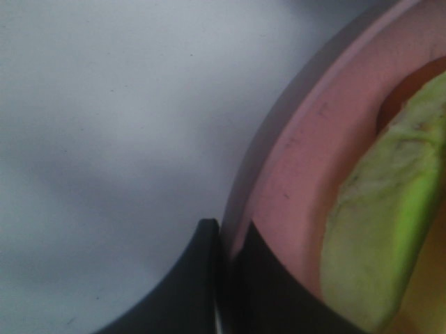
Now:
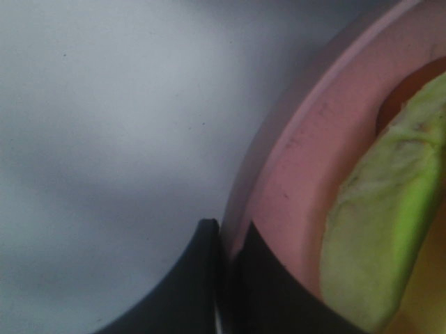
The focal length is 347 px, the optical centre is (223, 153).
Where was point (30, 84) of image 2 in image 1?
[166, 76]
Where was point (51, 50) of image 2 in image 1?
[185, 46]
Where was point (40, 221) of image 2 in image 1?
[161, 197]
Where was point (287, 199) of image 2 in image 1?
moved
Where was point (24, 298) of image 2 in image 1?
[140, 265]
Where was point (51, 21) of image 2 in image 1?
[188, 21]
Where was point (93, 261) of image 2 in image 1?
hidden
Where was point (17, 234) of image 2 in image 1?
[142, 208]
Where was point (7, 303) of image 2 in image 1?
[126, 269]
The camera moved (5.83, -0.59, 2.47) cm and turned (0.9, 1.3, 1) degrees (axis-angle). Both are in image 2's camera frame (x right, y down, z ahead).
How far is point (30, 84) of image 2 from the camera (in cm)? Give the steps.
Match in image 1: (166, 76)
Lens distortion: small
Without the rotation = (166, 76) rotated by (-0.9, -1.3, -1) degrees = (157, 82)
Parallax in x = 157 − 30 = 127 px
Pixels from centre = 157 − 223 = -66 px
Depth = (focal length × move right − pixels from centre × move ahead) / parallax = (347 × 5.83 − (-66) × 2.47) / 127 = (2023.01 − (-163.02)) / 127 = 2186.03 / 127 = 17.2 cm
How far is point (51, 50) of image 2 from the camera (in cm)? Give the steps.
Match in image 1: (185, 46)
Lens distortion: small
Without the rotation = (185, 46) rotated by (-0.9, -1.3, -1) degrees = (175, 52)
Parallax in x = 175 − 51 = 124 px
Pixels from centre = 175 − 223 = -48 px
Depth = (focal length × move right − pixels from centre × move ahead) / parallax = (347 × 5.83 − (-48) × 2.47) / 124 = (2023.01 − (-118.56)) / 124 = 2141.57 / 124 = 17.3 cm
